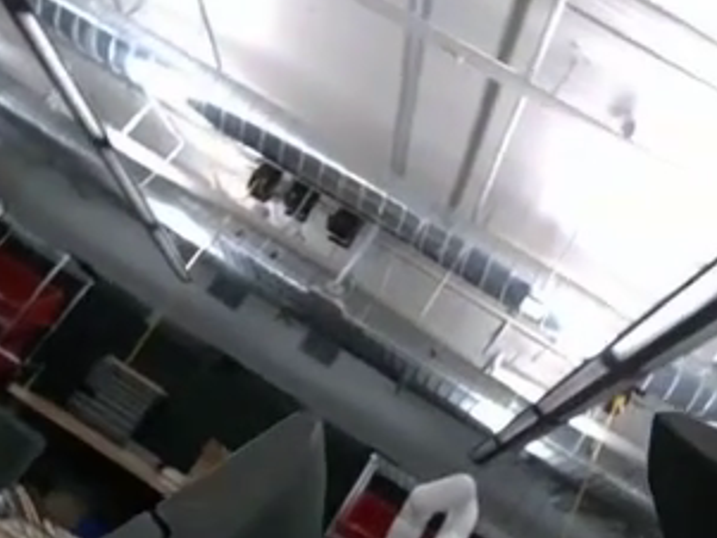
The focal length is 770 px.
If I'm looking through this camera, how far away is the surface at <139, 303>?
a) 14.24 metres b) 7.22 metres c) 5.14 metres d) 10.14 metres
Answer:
c
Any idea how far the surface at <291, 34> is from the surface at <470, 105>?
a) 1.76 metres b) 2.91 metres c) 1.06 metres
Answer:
c
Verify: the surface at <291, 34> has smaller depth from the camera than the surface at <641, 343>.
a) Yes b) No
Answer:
b
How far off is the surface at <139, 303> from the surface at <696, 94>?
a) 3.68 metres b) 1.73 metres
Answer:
a
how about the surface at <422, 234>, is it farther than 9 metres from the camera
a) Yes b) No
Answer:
b
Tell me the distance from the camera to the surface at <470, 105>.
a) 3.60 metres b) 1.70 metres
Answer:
a
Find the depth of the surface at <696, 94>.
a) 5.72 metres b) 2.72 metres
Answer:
b
